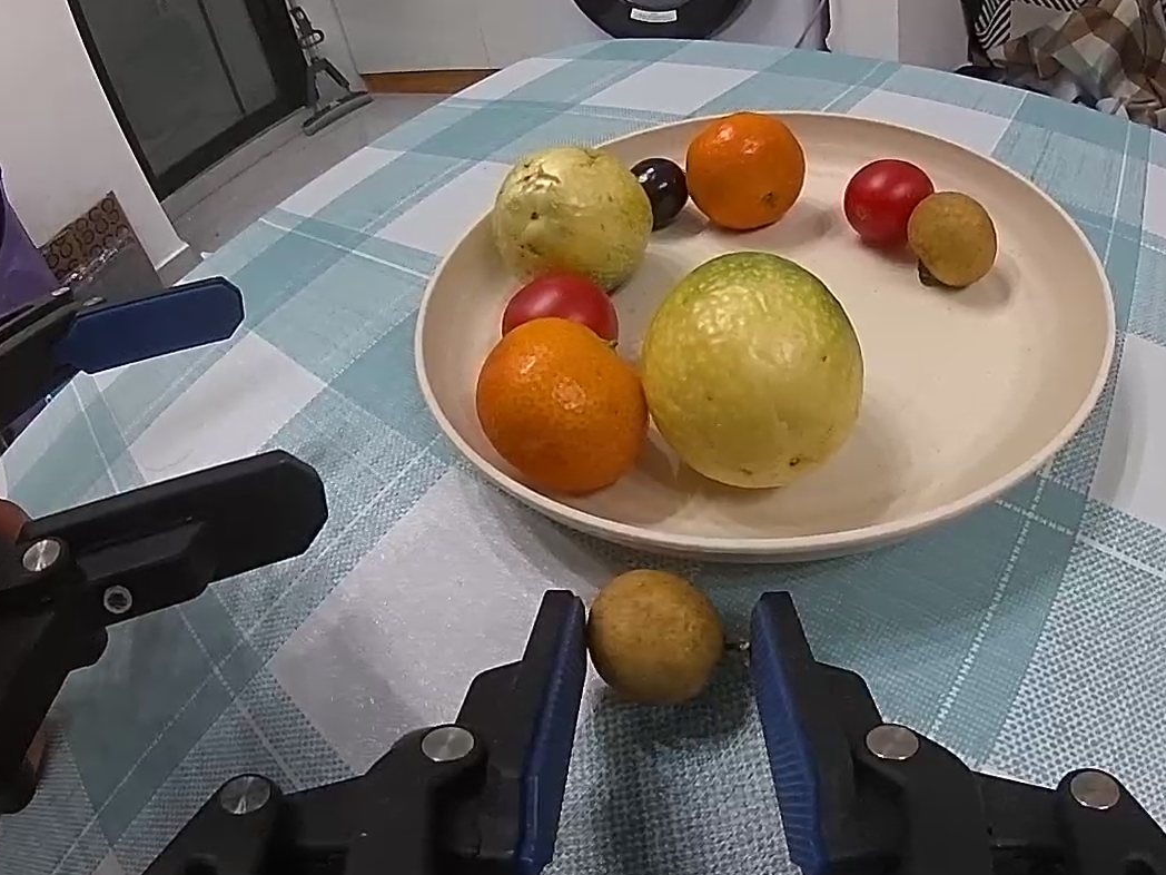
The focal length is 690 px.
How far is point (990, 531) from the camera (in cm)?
14.5
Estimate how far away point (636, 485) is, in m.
0.16
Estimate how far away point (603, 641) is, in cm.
11.8
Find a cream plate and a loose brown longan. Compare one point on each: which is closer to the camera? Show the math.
Cream plate: at (1055, 372), depth ≈ 15.6 cm
Loose brown longan: at (654, 637), depth ≈ 11.5 cm
Compare the depths: 11.5 < 15.6
Answer: loose brown longan
